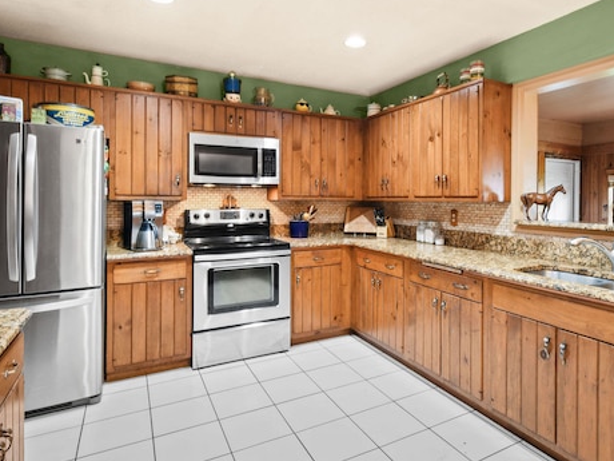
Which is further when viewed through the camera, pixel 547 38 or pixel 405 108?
pixel 405 108

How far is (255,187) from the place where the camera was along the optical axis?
14.0ft

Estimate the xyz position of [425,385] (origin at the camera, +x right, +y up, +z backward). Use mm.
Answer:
(864, -1126, -2895)

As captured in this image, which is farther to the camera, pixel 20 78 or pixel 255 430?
pixel 20 78

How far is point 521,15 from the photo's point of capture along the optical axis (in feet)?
8.41

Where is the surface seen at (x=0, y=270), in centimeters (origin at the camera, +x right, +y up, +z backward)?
(-173, -23, -254)

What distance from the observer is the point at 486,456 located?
80.7 inches

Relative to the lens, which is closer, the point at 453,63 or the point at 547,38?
the point at 547,38

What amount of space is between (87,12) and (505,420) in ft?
12.0

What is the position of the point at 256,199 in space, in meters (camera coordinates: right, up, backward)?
(-0.50, 0.31, -4.28)

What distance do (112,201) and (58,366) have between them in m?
1.45

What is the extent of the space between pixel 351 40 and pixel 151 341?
9.03 ft

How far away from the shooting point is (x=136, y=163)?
3.54 meters

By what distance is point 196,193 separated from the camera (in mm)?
4032

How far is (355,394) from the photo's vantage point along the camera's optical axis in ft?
9.16

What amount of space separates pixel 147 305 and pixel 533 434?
2.72m

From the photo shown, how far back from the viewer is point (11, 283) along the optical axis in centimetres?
257

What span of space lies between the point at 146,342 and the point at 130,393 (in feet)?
1.25

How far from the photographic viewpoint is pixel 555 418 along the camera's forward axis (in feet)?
6.38

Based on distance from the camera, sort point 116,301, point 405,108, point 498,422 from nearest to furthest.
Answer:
point 498,422 < point 116,301 < point 405,108

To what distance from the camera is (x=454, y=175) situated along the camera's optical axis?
314cm

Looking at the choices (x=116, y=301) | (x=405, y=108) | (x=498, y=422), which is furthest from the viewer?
(x=405, y=108)

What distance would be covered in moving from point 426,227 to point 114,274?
2.59 m
